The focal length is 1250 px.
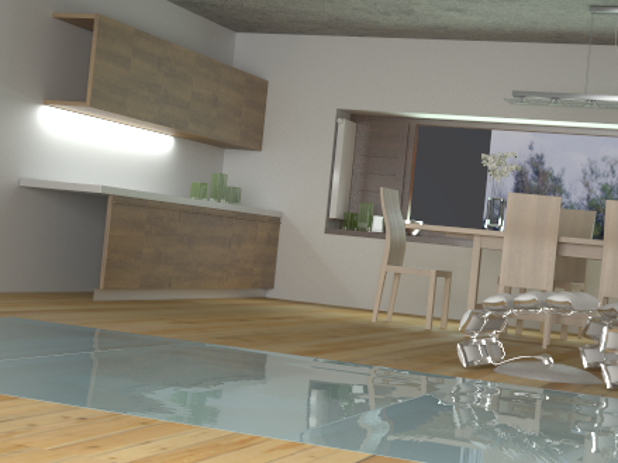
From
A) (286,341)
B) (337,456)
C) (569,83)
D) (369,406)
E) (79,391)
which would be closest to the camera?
(337,456)

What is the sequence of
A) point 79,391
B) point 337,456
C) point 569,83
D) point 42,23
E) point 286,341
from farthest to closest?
1. point 569,83
2. point 42,23
3. point 286,341
4. point 79,391
5. point 337,456

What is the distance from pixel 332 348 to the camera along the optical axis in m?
6.72

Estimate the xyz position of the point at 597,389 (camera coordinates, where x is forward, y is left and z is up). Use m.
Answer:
(5.90, -1.36, -0.74)

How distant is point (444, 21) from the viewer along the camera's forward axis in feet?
33.4

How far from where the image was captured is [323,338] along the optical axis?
7.33 metres

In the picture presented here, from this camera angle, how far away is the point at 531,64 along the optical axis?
424 inches

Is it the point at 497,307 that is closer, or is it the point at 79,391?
the point at 79,391

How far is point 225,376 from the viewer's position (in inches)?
194

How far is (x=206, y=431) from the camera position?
139 inches

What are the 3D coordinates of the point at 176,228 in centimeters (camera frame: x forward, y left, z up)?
(959, 102, 2)

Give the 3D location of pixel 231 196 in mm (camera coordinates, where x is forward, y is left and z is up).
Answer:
(10748, 667, 304)

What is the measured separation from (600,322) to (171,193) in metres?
4.91

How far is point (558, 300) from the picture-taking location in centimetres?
603

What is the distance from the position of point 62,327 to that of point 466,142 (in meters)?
5.82

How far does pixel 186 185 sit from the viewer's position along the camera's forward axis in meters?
11.1

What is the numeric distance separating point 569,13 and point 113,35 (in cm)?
339

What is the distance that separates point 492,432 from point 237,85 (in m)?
7.30

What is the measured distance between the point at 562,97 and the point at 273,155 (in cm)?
332

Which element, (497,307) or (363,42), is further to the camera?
(363,42)

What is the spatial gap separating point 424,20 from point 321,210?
6.92 feet

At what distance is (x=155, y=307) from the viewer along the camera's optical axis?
861 cm

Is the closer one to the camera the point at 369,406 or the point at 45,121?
the point at 369,406
